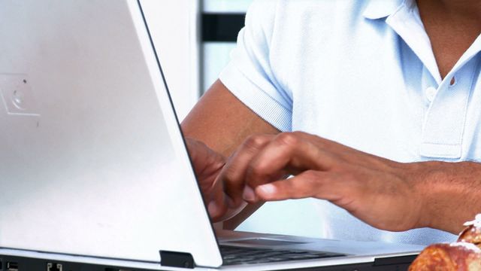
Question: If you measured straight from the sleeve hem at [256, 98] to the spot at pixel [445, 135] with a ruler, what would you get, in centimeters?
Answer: Just about 29.0 cm.

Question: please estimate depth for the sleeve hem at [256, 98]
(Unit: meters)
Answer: The camera is 1.761 m from the sleeve hem at [256, 98].

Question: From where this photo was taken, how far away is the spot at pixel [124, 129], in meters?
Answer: 1.133 m from the camera.

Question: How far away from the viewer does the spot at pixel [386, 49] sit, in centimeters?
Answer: That's 165.5 cm.

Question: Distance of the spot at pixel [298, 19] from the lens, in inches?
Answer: That's 68.3 in.

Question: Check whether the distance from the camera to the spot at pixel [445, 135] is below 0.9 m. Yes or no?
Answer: No

